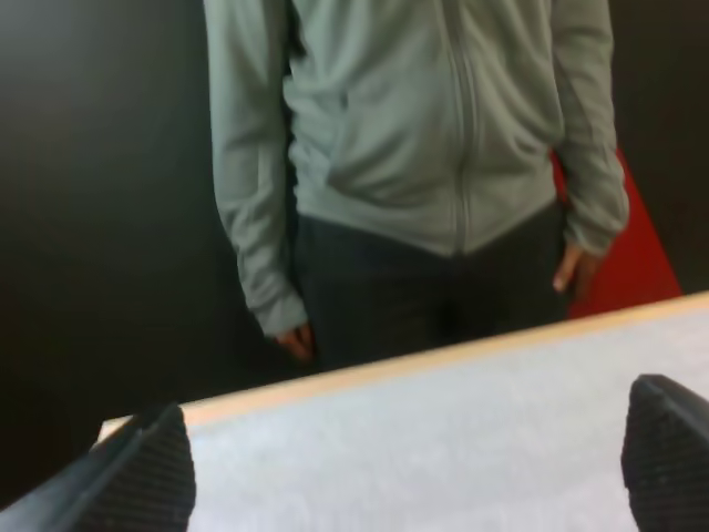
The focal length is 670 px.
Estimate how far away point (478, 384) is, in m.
0.699
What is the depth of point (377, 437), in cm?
64.7
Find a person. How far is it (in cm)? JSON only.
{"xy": [421, 132], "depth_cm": 76.3}
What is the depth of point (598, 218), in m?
0.961
